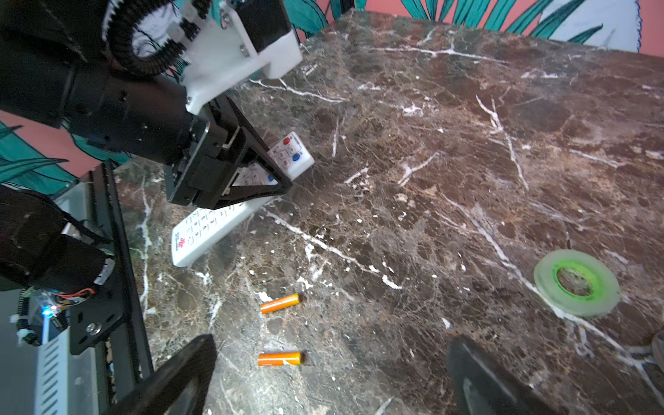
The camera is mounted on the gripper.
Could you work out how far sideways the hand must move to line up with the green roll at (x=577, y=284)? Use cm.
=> For the green roll at (x=577, y=284): 21.0 centimeters to the right.
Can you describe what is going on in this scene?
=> A black robot gripper is holding a white remote control with buttons over a brown table with white veins. Two small orange batteries and a roll of green tape lie on the table. Behind it is a pink surface decorated with teal leaves.
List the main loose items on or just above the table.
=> White remote, two orange batteries, green tape roll
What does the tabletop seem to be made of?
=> It looks like polished brown marble or a similar stone with white veins.
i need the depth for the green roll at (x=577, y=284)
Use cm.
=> About 19.5 centimeters from the camera.
